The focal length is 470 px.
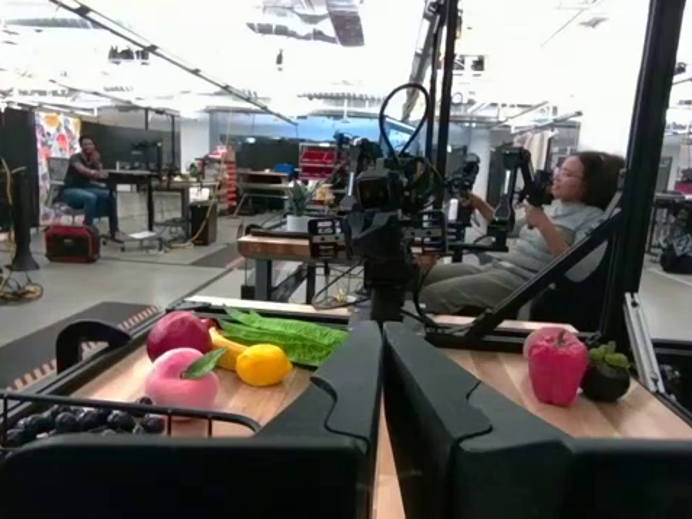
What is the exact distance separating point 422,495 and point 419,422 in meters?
0.011

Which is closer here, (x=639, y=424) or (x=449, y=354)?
(x=639, y=424)

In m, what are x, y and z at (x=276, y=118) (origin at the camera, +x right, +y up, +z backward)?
(-0.816, 1.655, -5.511)

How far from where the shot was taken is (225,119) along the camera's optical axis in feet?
18.326

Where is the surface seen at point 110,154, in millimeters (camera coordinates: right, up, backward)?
(-2712, 1214, -5400)

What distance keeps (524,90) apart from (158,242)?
14.176 feet

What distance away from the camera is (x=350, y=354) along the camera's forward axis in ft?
0.281

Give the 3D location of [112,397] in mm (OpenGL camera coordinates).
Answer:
(-272, -161, -543)

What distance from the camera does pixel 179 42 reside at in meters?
5.333

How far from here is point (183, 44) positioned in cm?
532.7

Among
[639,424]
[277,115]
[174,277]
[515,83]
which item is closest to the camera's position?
[639,424]

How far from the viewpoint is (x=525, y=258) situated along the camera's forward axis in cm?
168.1

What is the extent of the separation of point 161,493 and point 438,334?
754 millimetres

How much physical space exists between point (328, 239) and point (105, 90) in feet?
19.233

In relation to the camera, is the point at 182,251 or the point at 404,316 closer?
the point at 404,316

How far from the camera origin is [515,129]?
16.632 ft

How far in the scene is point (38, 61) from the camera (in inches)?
205.81

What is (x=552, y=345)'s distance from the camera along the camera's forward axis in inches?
22.75

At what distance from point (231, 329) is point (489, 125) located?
4937 mm

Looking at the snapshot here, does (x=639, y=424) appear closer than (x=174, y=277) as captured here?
Yes

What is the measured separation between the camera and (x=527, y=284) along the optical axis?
74.8 cm

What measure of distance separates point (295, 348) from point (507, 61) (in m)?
5.069

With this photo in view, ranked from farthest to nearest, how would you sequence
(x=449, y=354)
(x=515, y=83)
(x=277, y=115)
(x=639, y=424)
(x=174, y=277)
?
(x=277, y=115)
(x=515, y=83)
(x=174, y=277)
(x=449, y=354)
(x=639, y=424)
